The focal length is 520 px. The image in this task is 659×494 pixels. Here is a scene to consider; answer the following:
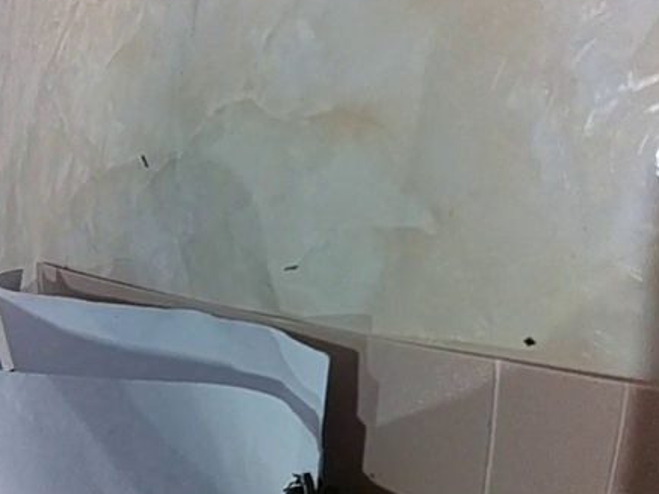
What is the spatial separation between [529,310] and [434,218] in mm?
22

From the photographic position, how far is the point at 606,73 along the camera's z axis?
6.2cm

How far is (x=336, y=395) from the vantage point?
0.321 feet

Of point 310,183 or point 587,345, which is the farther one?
point 310,183

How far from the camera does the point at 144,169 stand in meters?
0.149

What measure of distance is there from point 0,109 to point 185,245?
0.925 feet

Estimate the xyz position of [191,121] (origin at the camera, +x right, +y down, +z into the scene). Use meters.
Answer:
(-0.036, -0.033, 0.130)

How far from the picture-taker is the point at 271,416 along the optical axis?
0.338 feet

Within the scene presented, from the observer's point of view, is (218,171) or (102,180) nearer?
(218,171)

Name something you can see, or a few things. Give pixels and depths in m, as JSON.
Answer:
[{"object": "tan cover", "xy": [546, 455], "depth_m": 0.070}]

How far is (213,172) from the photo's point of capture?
12.3cm

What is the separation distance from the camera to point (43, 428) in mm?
94

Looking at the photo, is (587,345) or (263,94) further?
(263,94)

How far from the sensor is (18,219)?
0.869ft

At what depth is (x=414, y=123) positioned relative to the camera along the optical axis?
84mm

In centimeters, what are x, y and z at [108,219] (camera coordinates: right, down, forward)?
(-7.7, -0.9, 16.8)

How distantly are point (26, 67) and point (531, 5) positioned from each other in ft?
0.961

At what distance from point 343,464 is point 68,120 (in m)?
0.182
